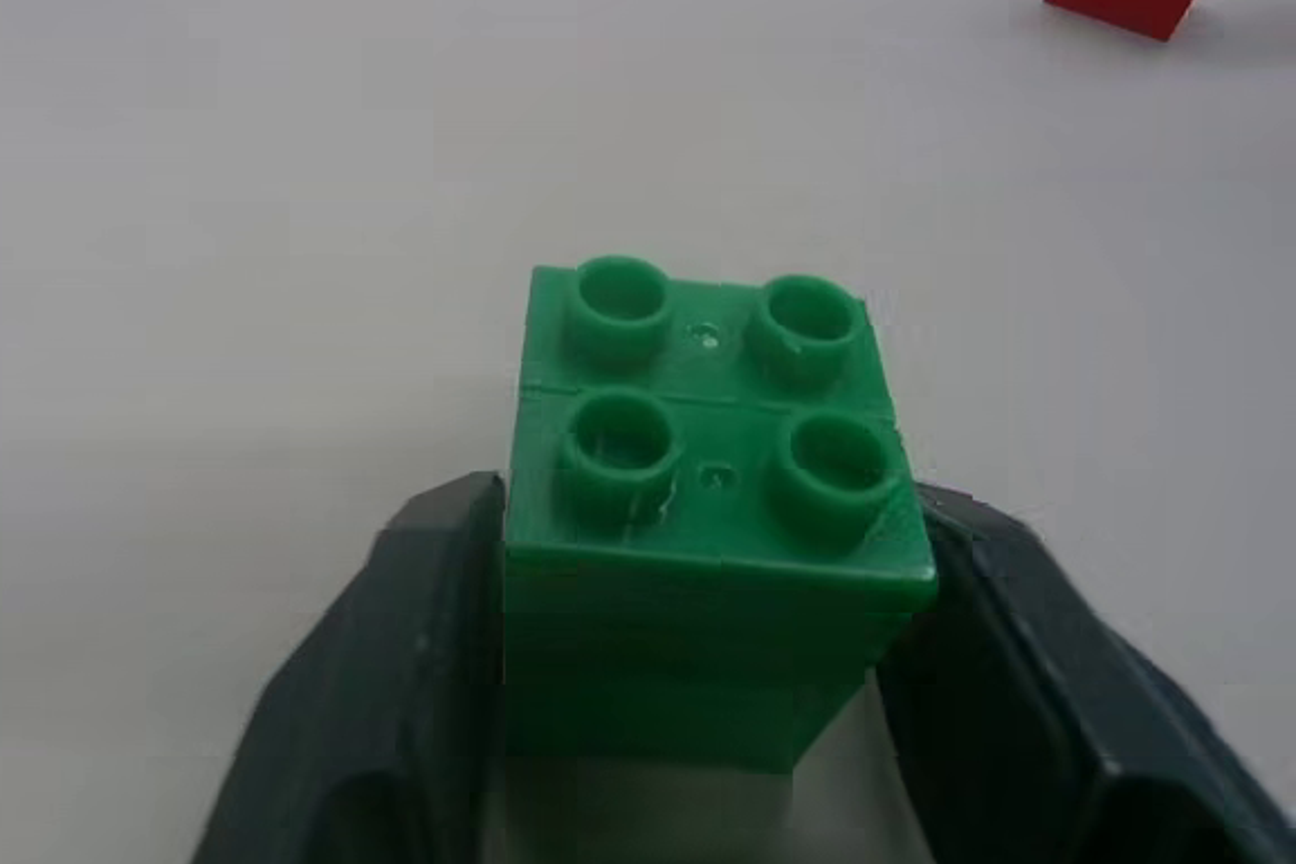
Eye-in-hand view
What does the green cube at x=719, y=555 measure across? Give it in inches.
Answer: approximately 1.3in
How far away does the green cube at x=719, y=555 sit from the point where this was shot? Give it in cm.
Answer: approximately 6.9cm
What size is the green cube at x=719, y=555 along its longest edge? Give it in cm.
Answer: approximately 4.9cm
